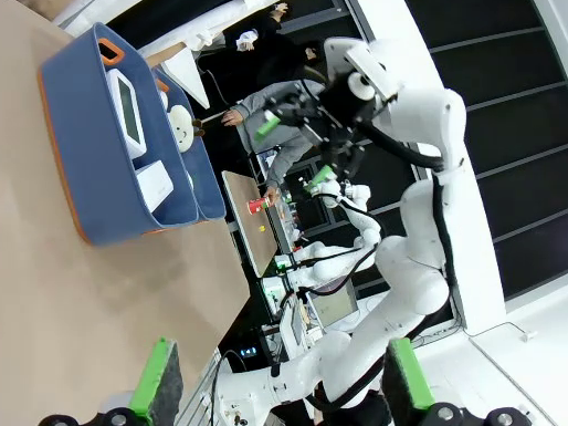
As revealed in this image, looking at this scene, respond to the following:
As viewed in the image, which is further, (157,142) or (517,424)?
(157,142)

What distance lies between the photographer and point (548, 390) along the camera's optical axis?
8.545 feet

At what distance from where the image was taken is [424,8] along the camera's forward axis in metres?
4.090

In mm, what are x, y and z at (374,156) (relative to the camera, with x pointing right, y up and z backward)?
(1043, 658, -4542)

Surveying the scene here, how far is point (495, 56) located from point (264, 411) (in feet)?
15.313

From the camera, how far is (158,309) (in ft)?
1.816

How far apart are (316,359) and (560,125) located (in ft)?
15.548

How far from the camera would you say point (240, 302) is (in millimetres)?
1008

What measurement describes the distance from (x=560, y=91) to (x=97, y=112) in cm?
533.9

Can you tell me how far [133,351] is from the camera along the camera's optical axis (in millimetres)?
442

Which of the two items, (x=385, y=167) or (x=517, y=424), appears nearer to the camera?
(x=517, y=424)

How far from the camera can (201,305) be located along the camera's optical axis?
72.6 cm

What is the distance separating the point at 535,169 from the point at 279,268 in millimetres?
3558

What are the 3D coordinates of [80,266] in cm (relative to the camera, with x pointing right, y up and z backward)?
(-22.5, -5.6, -40.1)

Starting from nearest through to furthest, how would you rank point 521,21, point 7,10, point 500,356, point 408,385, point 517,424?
point 517,424
point 408,385
point 7,10
point 500,356
point 521,21

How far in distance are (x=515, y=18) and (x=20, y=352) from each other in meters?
5.508

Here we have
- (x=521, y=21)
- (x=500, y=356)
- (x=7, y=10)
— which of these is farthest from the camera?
(x=521, y=21)

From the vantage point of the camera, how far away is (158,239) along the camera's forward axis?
64.1cm

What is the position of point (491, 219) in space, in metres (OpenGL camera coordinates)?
(2.366, -0.046, -4.164)

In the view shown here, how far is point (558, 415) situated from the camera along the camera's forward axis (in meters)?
2.262

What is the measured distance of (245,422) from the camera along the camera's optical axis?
0.961 m

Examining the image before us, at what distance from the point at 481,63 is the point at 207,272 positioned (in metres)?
4.484

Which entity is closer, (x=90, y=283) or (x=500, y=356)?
(x=90, y=283)
